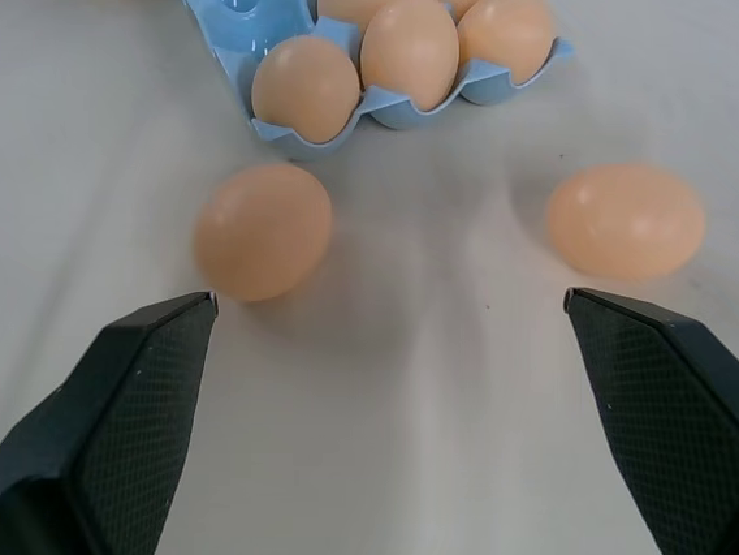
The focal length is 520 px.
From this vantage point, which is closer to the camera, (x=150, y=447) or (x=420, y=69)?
(x=150, y=447)

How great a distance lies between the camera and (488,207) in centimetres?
19.4

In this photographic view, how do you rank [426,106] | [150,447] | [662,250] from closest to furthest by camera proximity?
[150,447] < [662,250] < [426,106]

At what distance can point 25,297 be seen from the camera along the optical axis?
0.563ft

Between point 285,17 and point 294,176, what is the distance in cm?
11.1

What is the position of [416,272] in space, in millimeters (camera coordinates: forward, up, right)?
(176, 2, 16)

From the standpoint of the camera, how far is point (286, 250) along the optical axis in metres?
0.155

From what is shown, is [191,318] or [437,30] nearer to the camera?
[191,318]

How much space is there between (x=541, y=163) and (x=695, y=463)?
161 millimetres

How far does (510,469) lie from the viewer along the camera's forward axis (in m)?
0.139

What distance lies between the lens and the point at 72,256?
0.597ft

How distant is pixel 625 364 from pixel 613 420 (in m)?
0.010

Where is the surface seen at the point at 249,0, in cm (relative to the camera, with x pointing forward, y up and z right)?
(25.3, 13.9, -6.1)

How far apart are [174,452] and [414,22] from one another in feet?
0.594

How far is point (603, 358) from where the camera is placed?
0.090 m

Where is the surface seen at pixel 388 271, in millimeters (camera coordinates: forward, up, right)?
(177, 2, 6)

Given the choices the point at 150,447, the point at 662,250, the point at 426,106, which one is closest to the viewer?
the point at 150,447

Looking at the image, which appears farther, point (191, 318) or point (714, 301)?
point (714, 301)

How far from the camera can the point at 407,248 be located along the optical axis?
0.601 feet

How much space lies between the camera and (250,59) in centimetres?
20.5

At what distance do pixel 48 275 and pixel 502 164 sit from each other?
0.175 m

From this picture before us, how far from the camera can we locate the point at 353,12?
0.719 feet

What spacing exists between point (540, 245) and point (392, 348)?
67 mm
